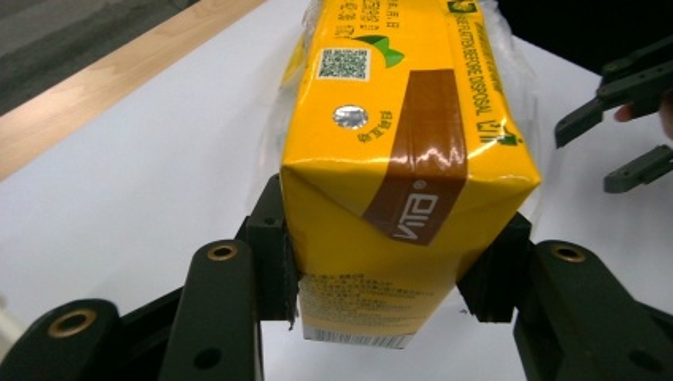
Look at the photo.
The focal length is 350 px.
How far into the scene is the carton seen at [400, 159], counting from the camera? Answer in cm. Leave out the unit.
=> 5.9
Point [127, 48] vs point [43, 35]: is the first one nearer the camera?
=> Yes
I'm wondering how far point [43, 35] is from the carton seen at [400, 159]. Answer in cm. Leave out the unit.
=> 168.5
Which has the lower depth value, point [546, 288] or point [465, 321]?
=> point [546, 288]
